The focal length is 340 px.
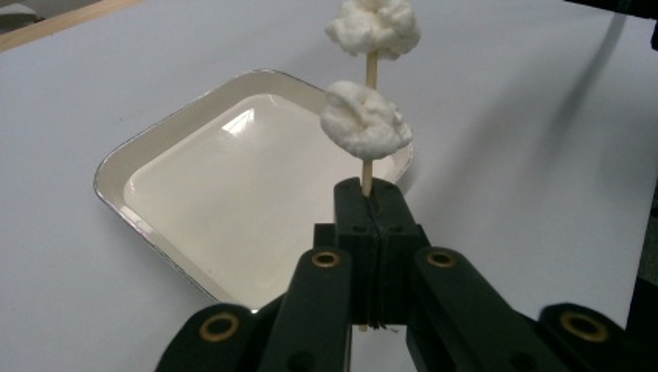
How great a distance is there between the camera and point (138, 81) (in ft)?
0.93

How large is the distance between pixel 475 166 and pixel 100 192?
0.741ft

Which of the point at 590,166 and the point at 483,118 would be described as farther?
the point at 483,118

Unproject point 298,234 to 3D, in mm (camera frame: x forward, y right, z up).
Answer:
(186, -16, -27)

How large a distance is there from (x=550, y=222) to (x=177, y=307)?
208 millimetres

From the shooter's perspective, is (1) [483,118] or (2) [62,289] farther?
(1) [483,118]

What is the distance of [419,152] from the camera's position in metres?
0.23

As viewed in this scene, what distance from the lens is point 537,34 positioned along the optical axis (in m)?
0.34

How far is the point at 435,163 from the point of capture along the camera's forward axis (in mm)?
223

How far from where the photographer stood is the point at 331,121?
92 millimetres

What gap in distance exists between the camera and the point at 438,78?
0.29m

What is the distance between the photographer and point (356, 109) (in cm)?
8.8

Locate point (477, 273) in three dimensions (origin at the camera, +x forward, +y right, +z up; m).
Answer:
(0.067, 0.030, -0.018)

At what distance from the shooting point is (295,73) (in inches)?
11.42

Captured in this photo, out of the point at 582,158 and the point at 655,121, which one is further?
the point at 655,121

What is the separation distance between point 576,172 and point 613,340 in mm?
204

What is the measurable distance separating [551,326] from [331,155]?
0.18 meters

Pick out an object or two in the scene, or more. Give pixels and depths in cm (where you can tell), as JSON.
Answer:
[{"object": "bare white tray", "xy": [166, 132], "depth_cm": 22.3}, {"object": "skewer", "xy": [370, 68]}]
